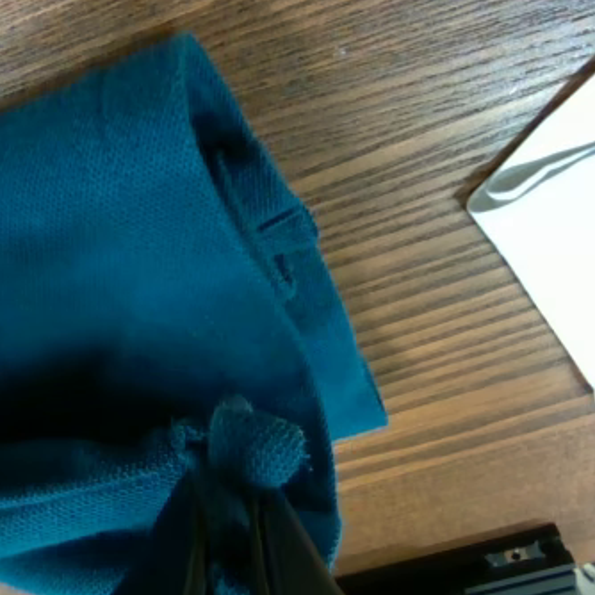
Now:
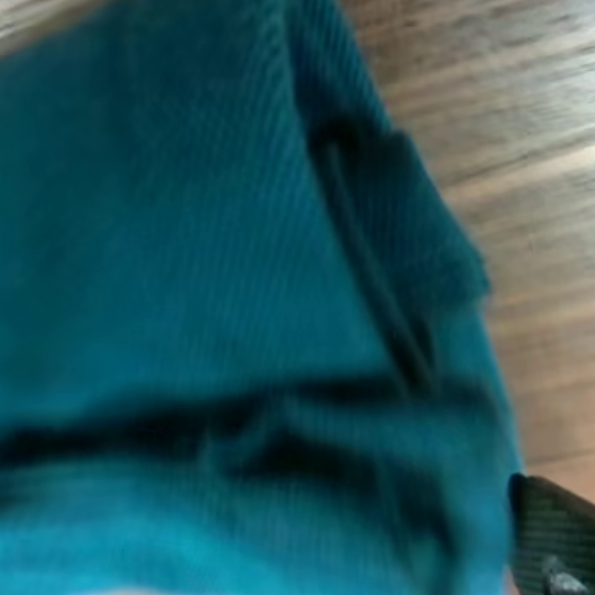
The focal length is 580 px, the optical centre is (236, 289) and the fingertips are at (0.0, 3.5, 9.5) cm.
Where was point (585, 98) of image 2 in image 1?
[365, 125]
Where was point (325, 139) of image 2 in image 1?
[215, 147]
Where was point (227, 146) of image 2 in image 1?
[158, 141]
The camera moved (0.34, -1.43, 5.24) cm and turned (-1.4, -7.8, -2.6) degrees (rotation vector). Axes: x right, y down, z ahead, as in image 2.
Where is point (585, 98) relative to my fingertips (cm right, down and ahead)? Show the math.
Same point in image 1: (365, 125)
Lens distortion: small
Corrected for the turn = (365, 125) rotated by (1.4, 7.8, 2.6) degrees = (460, 110)
Disparity in x = 460 - 585 = -125 px
Pixels from centre = 460 - 236 = 224 px
Depth = (focal length * move right - pixels from centre * move ahead) / disparity = (580 * 0.34 - 224 * 5.24) / (-125) = (197.2 - 1173.76) / (-125) = -976.56 / (-125) = 7.8 cm
Right of the camera = (x - centre x) * depth / focal length = (585 - 236) * 7.8 / 580 = 4.7 cm
Down from the camera = (y - centre y) * depth / focal length = (98 - 289) * 7.8 / 580 = -2.6 cm
Offset = (right, down, depth) - fingertips = (4.7, -2.6, 7.8) - (0.0, 3.5, 9.5) = (4.7, -6.1, -1.7) cm
Between the fingers? no
